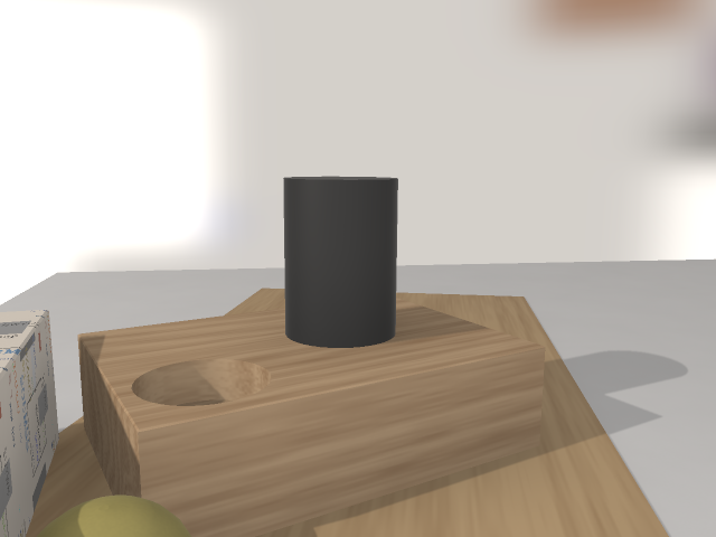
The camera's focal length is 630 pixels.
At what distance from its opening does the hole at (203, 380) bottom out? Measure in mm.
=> 16
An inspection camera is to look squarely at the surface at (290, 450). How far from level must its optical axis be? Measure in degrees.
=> 0
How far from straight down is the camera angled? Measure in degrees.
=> 80
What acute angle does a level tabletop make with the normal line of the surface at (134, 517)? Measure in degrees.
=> 67
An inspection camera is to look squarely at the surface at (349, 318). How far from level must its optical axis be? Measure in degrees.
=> 0
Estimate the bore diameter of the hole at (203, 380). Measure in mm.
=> 45
